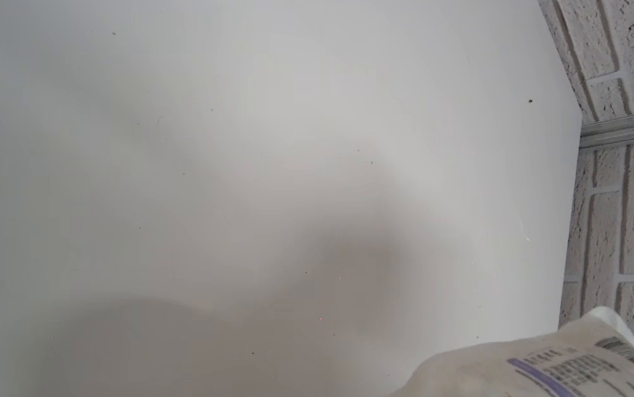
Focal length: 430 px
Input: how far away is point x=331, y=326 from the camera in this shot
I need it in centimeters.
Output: 26.5 cm
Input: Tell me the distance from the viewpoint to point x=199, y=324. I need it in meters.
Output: 0.200 m
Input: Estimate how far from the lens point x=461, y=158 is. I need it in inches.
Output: 16.3 in
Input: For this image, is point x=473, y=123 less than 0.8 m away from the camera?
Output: Yes
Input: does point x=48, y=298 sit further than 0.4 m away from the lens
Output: No
